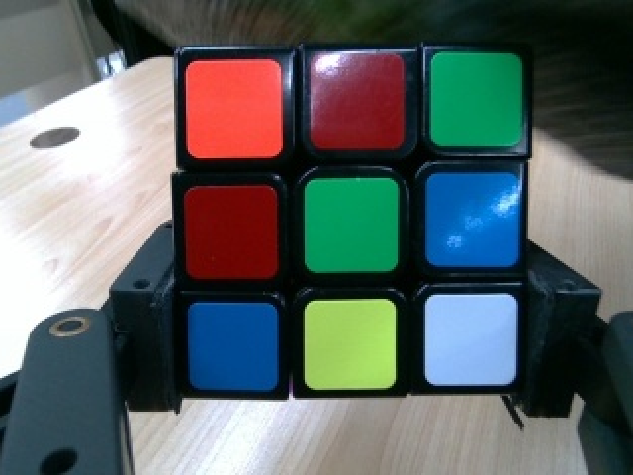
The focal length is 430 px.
the colour cube grasp width = 0.06 m
sensor-to-colour cube distance = 0.07 m
